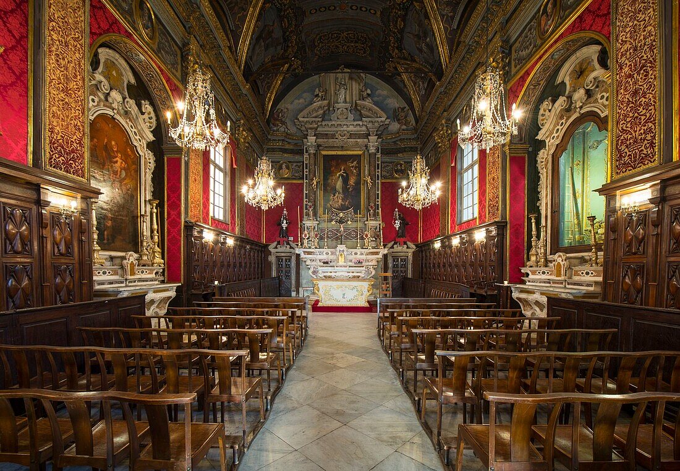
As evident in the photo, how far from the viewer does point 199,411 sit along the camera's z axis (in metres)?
3.96

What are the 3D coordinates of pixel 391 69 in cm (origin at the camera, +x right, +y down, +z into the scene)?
(240, -783, 1597)

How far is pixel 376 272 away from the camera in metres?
15.4

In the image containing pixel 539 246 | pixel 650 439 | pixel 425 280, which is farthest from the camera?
pixel 425 280

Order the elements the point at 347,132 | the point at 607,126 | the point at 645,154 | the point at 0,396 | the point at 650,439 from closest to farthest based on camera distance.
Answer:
the point at 0,396 < the point at 650,439 < the point at 645,154 < the point at 607,126 < the point at 347,132

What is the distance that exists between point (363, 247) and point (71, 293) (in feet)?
40.7

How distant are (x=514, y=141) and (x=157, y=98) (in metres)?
8.99

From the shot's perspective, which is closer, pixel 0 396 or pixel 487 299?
pixel 0 396

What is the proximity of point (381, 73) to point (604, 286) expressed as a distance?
15.3 meters

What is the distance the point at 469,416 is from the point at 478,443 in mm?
1733

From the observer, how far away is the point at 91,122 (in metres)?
6.81

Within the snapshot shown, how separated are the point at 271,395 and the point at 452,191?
10.5m

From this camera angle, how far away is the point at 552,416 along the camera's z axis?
1.85 m

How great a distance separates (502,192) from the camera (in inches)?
342

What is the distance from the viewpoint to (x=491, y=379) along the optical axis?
3.46 m

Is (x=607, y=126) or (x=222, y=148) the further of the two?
(x=222, y=148)

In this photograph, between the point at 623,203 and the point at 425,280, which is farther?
the point at 425,280

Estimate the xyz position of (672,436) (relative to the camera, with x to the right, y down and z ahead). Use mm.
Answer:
(2403, 1446, 2449)

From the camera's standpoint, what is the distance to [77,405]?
1.84m

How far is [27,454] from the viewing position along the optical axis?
6.91ft

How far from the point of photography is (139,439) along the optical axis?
2.31 m

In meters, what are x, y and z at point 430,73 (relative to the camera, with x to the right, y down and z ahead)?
(3.48, -6.20, 13.05)

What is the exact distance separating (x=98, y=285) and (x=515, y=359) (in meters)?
6.61
